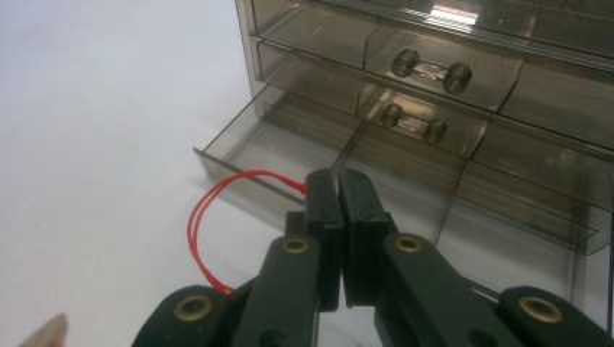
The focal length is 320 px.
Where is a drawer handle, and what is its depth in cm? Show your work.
Pixel: (455, 75)
Opposite edges: (395, 58), (468, 81)
Apparent size = √((468 − 395)² + (81 − 58)²) = 77 px
True size ≈ 3.5 cm
Distance from the camera = focal length × true size / apparent size = 320 × 3.5 / 77 = 14.5 cm
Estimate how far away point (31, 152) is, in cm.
23.4
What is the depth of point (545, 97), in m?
0.135
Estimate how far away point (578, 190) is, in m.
0.157
